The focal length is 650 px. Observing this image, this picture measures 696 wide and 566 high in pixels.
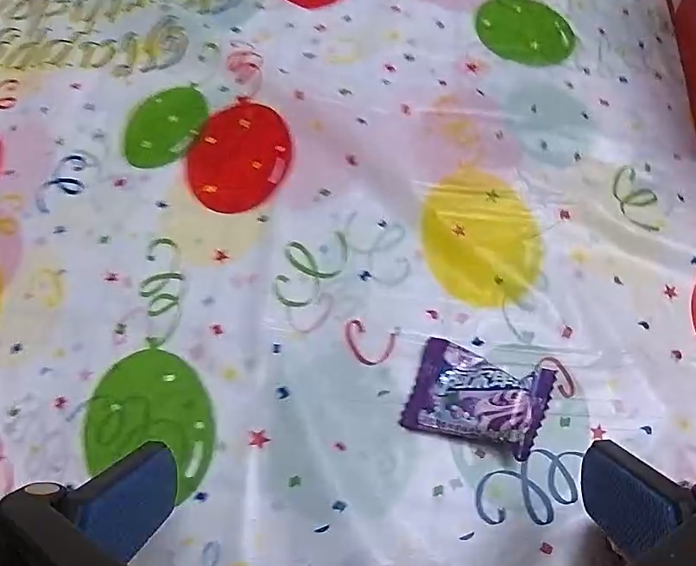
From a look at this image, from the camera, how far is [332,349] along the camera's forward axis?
0.646 feet

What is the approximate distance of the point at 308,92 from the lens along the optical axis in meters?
0.25

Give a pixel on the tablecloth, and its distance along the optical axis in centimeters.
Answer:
(301, 237), 21.6 centimeters

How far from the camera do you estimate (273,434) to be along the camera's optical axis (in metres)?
0.18

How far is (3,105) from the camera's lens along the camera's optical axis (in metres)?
0.26

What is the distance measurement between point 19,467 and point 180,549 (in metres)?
0.06

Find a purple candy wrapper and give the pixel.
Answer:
(478, 398)

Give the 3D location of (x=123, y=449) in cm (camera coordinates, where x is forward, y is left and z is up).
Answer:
(18.3, 6.8, -5.0)

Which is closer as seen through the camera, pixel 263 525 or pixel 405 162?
pixel 263 525

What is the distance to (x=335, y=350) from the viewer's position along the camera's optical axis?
19.7 cm

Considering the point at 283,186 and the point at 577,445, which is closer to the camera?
the point at 577,445

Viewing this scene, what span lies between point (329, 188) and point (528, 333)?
3.32 inches

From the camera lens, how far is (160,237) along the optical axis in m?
0.22

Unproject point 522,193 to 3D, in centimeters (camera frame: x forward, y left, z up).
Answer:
(22.2, -6.1, 3.2)

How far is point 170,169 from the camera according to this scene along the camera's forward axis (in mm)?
232

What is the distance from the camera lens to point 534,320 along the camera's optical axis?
0.20 meters

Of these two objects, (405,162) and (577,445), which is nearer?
(577,445)

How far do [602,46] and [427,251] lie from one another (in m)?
0.14

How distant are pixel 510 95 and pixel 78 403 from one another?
0.20 metres
